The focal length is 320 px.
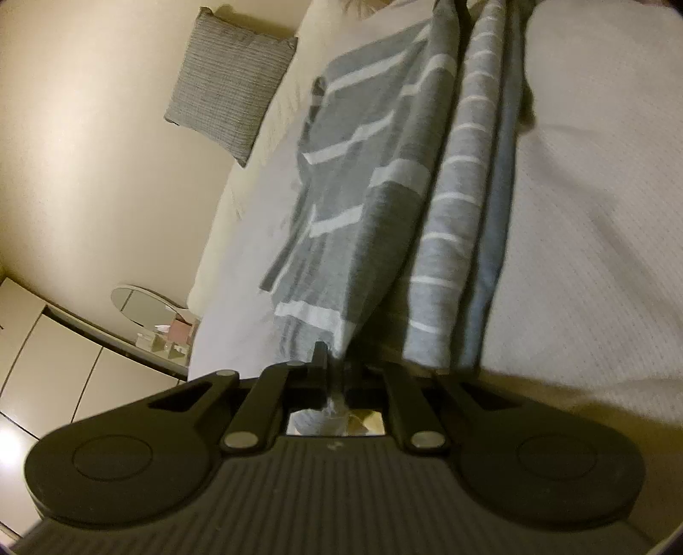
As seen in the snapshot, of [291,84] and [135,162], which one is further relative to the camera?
[135,162]

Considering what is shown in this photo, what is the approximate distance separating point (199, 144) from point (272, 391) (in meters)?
1.251

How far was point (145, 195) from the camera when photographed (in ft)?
4.019

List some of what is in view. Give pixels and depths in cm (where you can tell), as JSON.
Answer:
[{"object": "grey cushion", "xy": [226, 86], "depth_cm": 80.1}, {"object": "white bed", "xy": [588, 239]}]

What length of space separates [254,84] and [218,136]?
0.226 metres

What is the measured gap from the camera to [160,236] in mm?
1380

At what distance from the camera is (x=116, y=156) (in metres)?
1.079

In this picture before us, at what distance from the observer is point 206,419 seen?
0.067m

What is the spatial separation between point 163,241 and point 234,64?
38.01 inches

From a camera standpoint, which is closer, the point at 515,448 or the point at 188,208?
the point at 515,448

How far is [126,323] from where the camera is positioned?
181.6cm

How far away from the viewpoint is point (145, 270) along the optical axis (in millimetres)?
1523

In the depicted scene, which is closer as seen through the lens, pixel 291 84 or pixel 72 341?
pixel 291 84

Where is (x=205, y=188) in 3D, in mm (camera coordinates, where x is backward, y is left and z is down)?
(-1208, 552, -380)

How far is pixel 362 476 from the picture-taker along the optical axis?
5.1 centimetres

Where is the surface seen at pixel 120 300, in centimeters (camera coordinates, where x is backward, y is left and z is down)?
(-170.3, 140.7, 13.1)

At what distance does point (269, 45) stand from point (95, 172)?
105.0 centimetres

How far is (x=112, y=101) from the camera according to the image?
902 mm
